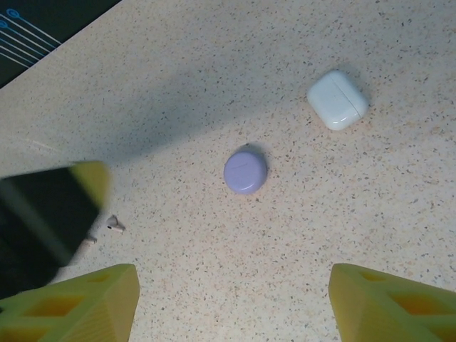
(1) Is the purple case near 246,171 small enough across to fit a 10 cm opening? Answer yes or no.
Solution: Yes.
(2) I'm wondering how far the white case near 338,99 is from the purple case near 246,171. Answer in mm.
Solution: 117
